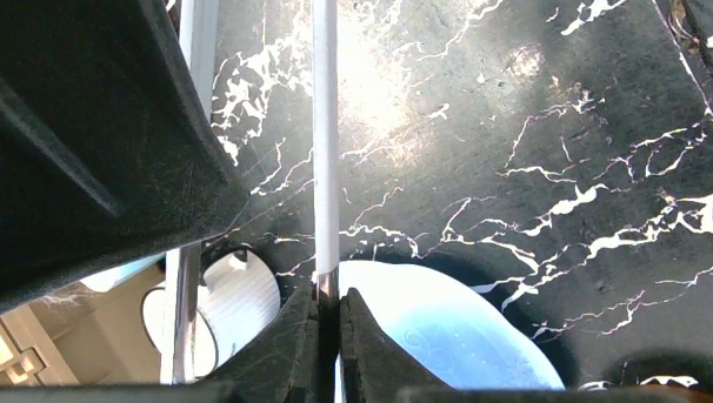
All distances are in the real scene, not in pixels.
<question>How long would a straight line from the spot at 539,370 to the spot at 654,310 be?</question>
<answer>8.5 centimeters</answer>
<question>How long would a straight line from the spot at 257,309 to the spot at 430,40 be?</question>
<answer>26.3 centimeters</answer>
<question>How long would a straight line from the spot at 84,9 to the spot at 150,235 be?</question>
<answer>4.2 centimeters</answer>
